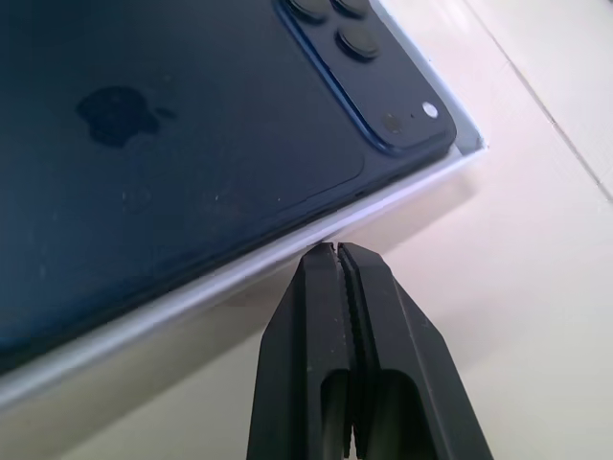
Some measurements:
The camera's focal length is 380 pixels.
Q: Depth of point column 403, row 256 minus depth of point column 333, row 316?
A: approximately 2.5 in
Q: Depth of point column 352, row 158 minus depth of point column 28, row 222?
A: approximately 1.3 in
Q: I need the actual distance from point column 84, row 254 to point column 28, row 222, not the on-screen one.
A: approximately 0.5 in
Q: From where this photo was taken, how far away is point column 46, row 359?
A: approximately 2.6 in
